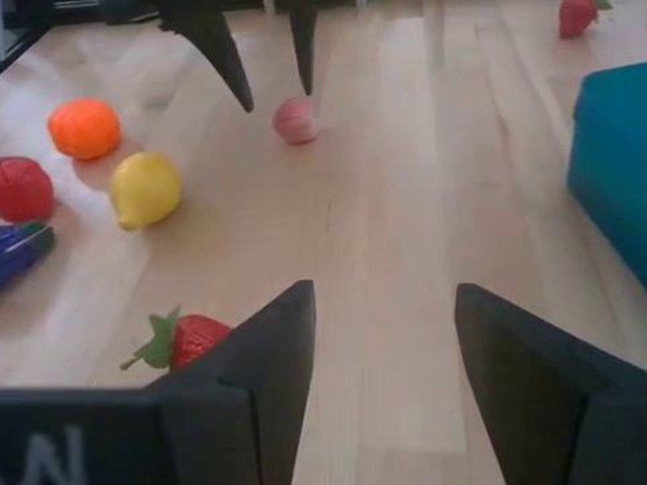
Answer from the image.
### Going by depth from the camera, is the point at <192, 59> the nearer one relative to the point at <371, 160>? Return JSON.
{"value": false}

### Estimate depth: the point at <310, 187>. Measure in meters. Return JSON.
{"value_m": 0.309}

### Kindly provide the distance between the point at <112, 190> and the point at <394, 233>. Measure in meters. Return JSON.
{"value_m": 0.183}

### What's the depth to the point at <112, 190>, in meters? Return JSON.
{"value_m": 0.289}

### Estimate how far from the lens the point at <394, 233> is. Measure in meters. Return JSON.
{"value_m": 0.271}

